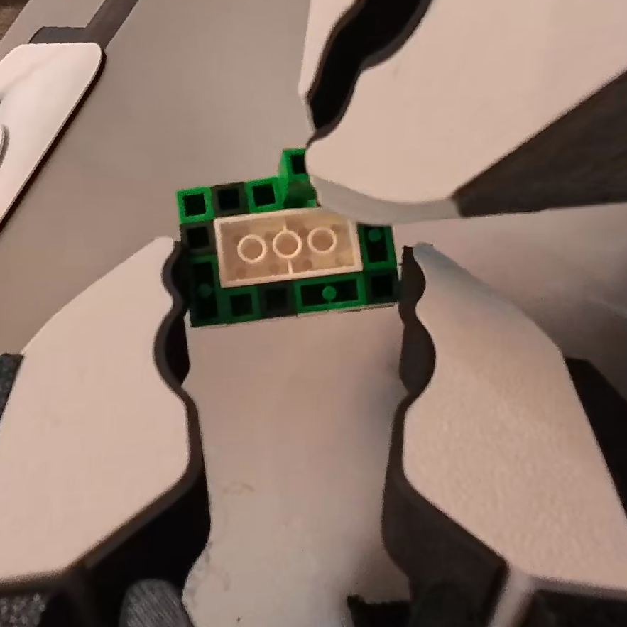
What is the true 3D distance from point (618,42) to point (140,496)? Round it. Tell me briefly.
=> Looks like 0.07 m.
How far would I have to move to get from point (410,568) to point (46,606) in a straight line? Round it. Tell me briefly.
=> It comes to 0.04 m.
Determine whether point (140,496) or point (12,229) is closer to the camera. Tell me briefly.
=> Point (140,496) is nearer.
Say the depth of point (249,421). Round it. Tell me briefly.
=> Close to 0.18 m.
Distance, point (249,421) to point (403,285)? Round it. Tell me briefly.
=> ~0.08 m
